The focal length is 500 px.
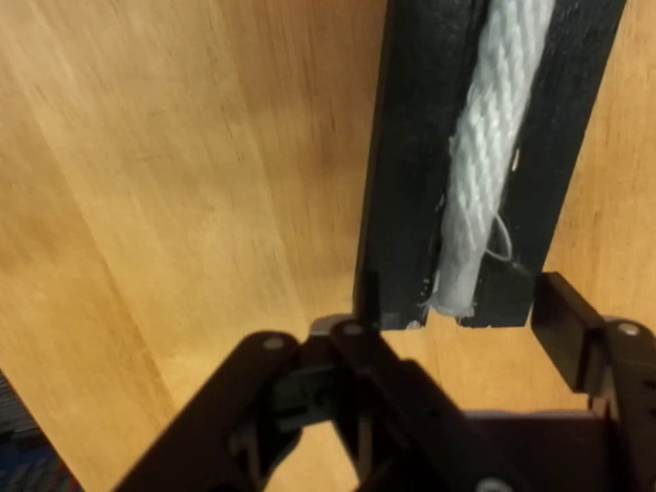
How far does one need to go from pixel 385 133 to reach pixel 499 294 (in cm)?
7.6

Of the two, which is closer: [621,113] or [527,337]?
[621,113]

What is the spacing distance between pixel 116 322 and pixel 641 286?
0.269 metres

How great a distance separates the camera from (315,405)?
118 mm

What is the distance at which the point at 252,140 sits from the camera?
0.208 metres

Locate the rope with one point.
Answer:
[490, 130]

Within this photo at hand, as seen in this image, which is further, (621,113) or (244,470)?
(621,113)

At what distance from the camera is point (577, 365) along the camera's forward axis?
133mm

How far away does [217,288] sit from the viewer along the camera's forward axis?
0.783ft

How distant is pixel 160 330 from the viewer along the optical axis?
247 millimetres

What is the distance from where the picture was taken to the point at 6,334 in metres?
0.241

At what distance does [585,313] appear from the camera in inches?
5.15

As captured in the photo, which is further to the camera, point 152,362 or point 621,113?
point 152,362

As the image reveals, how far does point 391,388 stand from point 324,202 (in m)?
0.139

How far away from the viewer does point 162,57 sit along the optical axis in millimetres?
191

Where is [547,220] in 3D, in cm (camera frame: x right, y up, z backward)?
(7.6, 0.9, -16.9)

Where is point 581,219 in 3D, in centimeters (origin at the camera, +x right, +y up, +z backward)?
(12.4, 1.3, -23.7)

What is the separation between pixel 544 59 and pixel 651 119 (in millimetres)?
109
